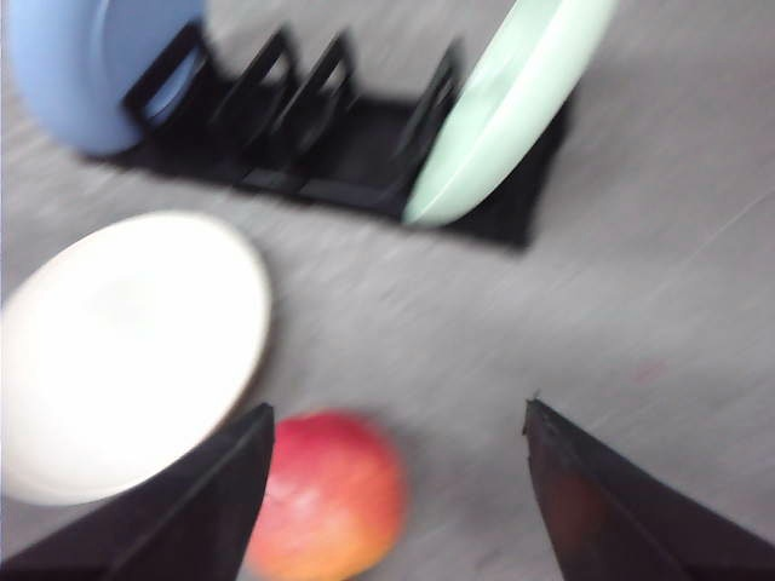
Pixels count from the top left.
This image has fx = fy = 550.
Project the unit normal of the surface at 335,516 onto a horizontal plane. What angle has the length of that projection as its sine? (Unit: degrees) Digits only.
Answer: 33
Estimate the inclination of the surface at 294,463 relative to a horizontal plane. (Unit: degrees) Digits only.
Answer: 11
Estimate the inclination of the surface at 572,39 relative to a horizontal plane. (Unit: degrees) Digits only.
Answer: 74
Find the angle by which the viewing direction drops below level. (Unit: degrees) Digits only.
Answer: 57
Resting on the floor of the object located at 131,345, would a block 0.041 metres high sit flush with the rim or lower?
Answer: No.
